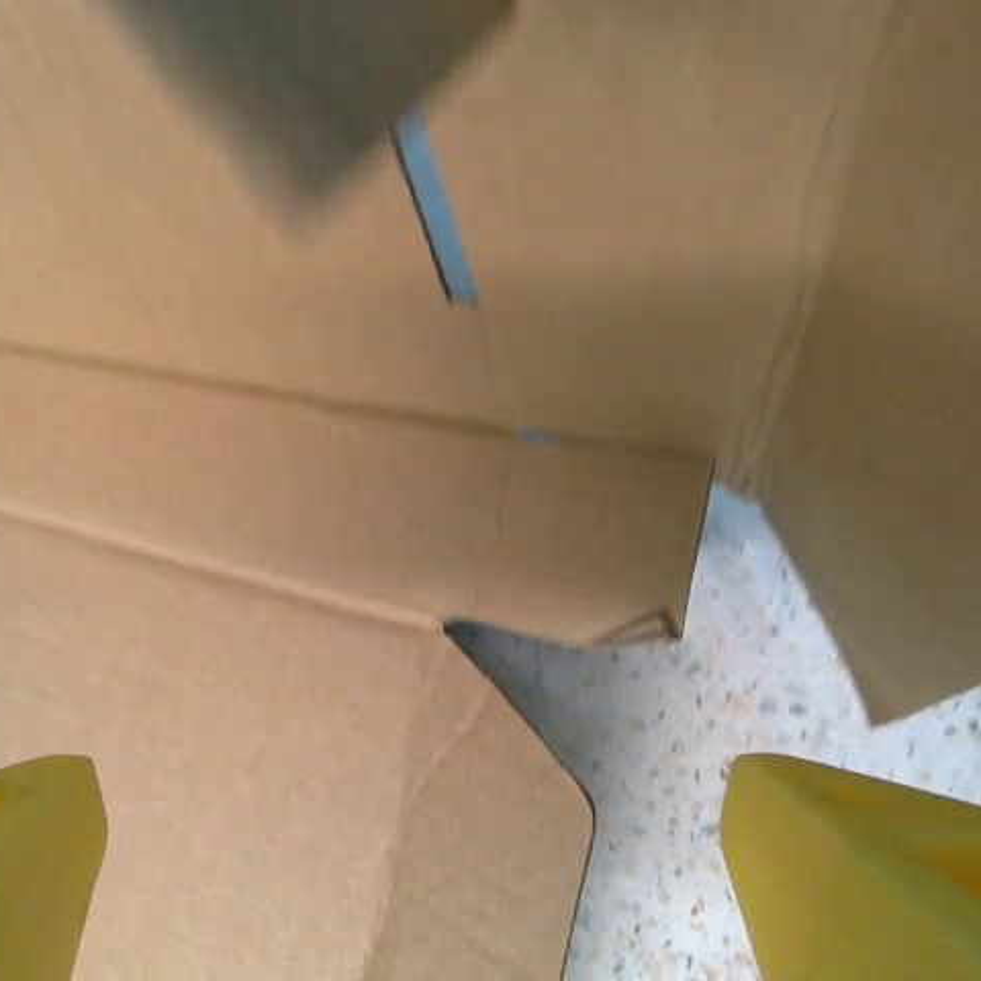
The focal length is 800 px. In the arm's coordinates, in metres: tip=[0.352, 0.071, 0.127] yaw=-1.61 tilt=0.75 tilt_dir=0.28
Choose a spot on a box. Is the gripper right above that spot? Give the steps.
Box: at (139, 458)
Where the gripper would land: (540, 745)
Offset right in the picture: about -0.114 m
Offset up in the picture: about 0.083 m
Picture right, in the arm's axes = (cos(yaw), sin(yaw)) = (cos(-1.61), sin(-1.61)) = (-0.039, -0.999)
Picture up, in the arm's axes = (-sin(yaw), cos(yaw)) = (0.999, -0.039)
Move = offset right * picture right + offset up * picture up = -0.114 * (-0.039, -0.999) + 0.083 * (0.999, -0.039) = (0.087, 0.111) m
New position = tip + move = (0.352, 0.071) + (0.087, 0.111) = (0.439, 0.182) m
Length of the move = sqrt(0.087^2 + 0.111^2) = 0.141 m
Lined up (within 0.02 m)? 0.141 >= 0.02, so no
